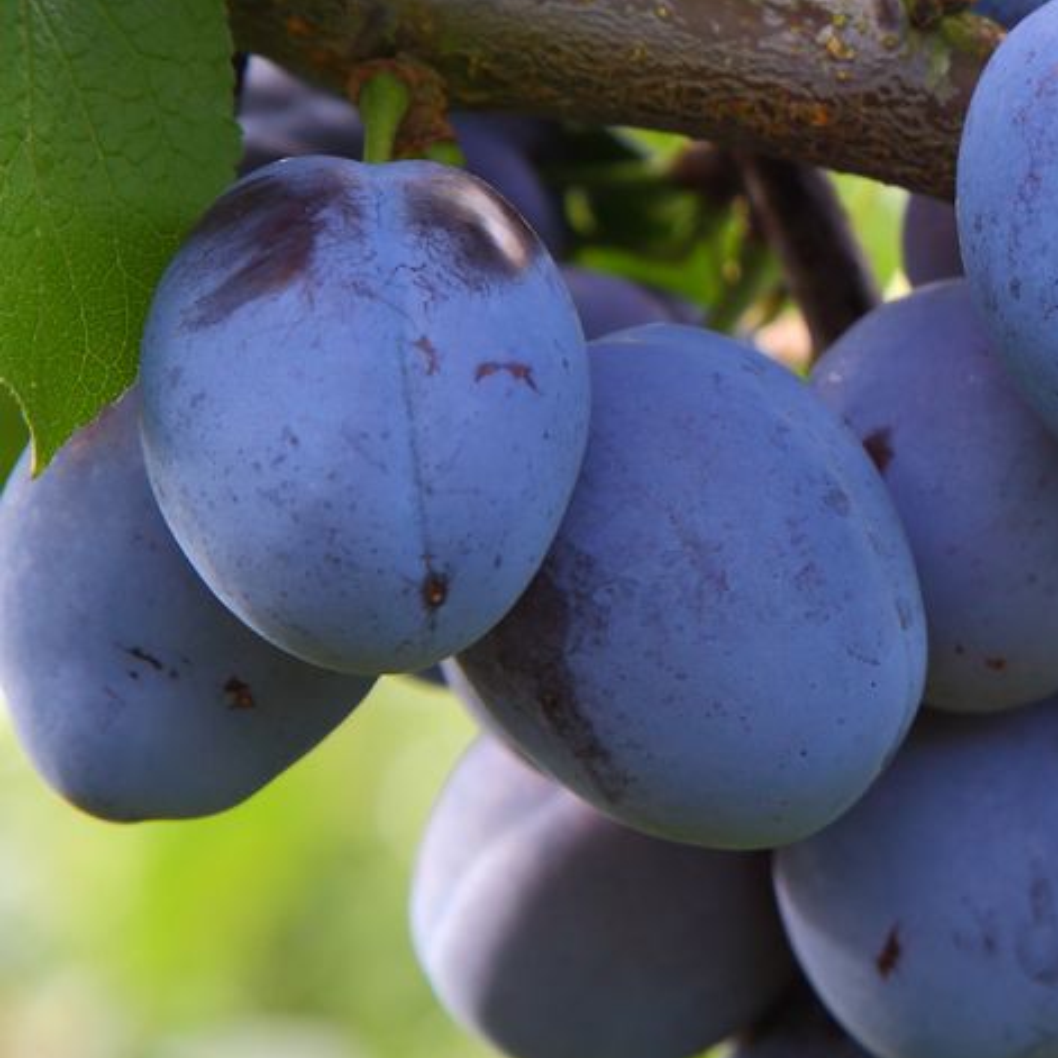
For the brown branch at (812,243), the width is 0.006m.
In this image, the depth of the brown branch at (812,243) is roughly 0.312m.
